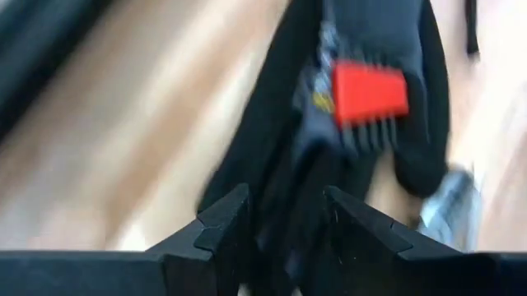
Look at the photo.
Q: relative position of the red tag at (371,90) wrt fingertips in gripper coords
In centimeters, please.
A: 4.0 to the right, 3.9 up, 3.1 forward
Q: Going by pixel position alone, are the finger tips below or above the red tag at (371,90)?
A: below
